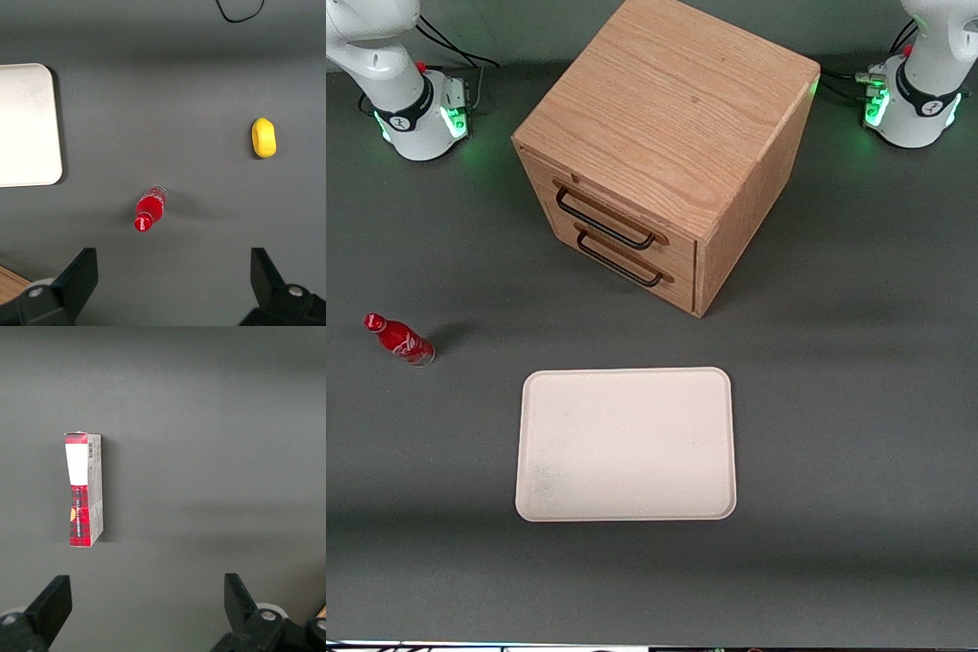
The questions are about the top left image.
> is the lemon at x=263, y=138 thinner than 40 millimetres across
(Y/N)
N
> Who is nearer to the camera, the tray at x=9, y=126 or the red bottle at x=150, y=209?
the red bottle
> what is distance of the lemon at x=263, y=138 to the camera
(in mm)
543 millimetres
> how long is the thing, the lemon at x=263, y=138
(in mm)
88 millimetres
